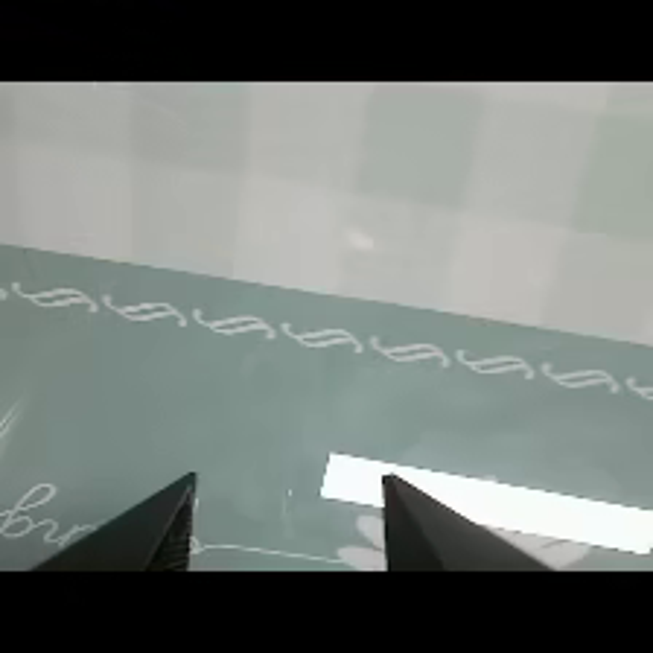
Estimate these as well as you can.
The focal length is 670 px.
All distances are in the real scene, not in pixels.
The vector from the spot at x=575, y=392 to the spot at x=228, y=488 has a length of 15.4 cm.
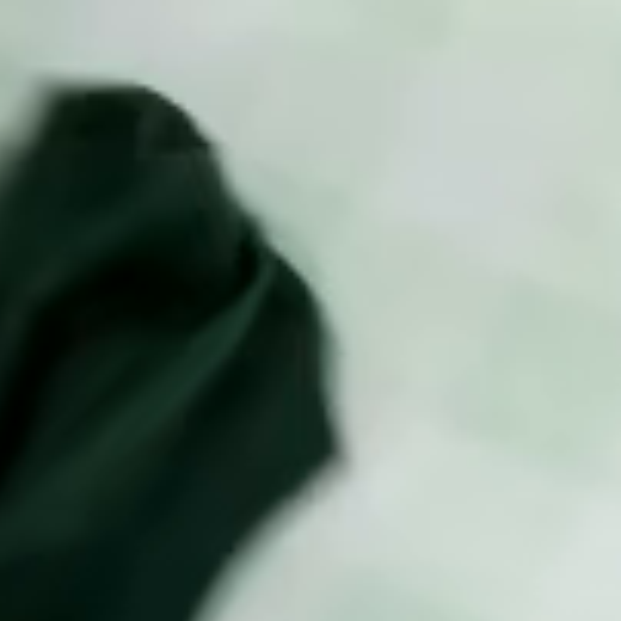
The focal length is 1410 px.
The vector from the spot at x=199, y=353 to the spot at x=83, y=482 has a length of 3.9 cm.
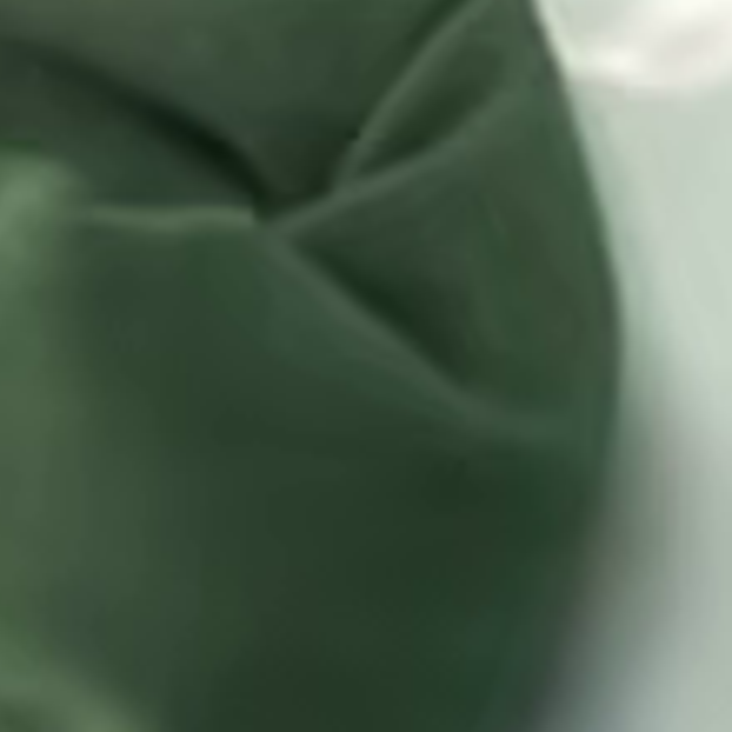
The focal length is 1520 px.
The vector from the spot at x=642, y=575 to the spot at x=608, y=222 has a length of 3.3 cm.
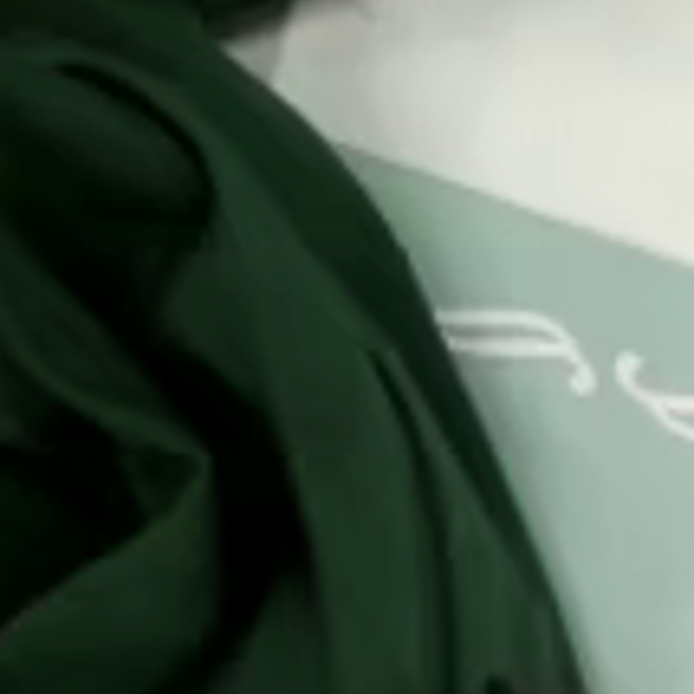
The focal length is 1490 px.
The vector from the spot at x=690, y=347 to the spot at x=690, y=528 has a length of 2.6 cm.
